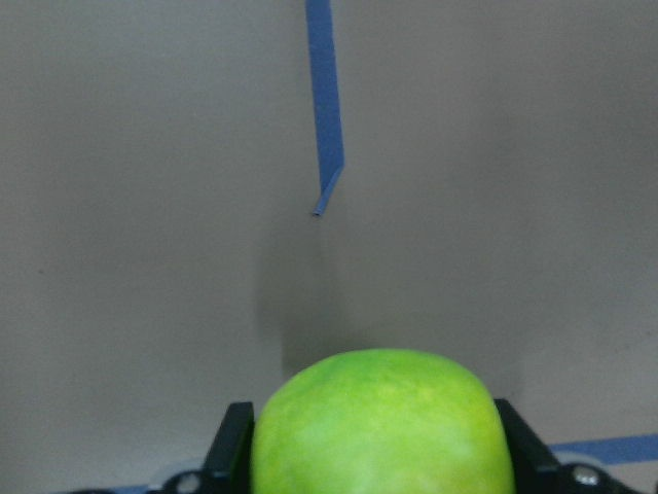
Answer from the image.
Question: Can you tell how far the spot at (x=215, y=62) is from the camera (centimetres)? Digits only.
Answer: 20.1

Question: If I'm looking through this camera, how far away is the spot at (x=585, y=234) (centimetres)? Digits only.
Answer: 20.2

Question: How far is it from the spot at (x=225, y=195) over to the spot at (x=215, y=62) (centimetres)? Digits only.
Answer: 5.6

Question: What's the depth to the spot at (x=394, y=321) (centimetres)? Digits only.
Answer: 20.2

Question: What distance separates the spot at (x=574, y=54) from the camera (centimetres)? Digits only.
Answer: 20.2

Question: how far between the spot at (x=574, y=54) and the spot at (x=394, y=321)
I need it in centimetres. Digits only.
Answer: 13.6

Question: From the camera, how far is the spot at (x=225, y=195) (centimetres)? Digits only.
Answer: 20.2

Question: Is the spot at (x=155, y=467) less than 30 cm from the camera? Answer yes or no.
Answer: yes

